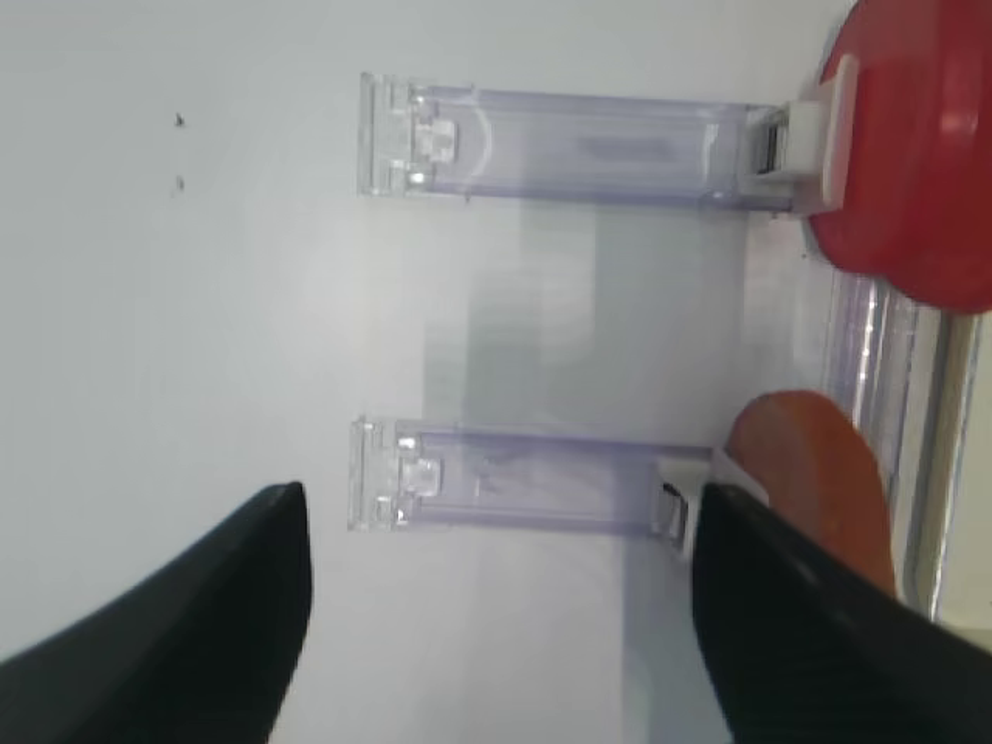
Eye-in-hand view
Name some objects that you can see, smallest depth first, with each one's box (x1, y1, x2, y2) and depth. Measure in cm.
- red round object: [811, 0, 992, 312], 18.7 cm
- orange plastic object: [727, 391, 896, 597], 18.9 cm
- clear plastic rail: [360, 74, 792, 211], 25.7 cm
- clear plastic rail: [349, 418, 711, 536], 27.2 cm

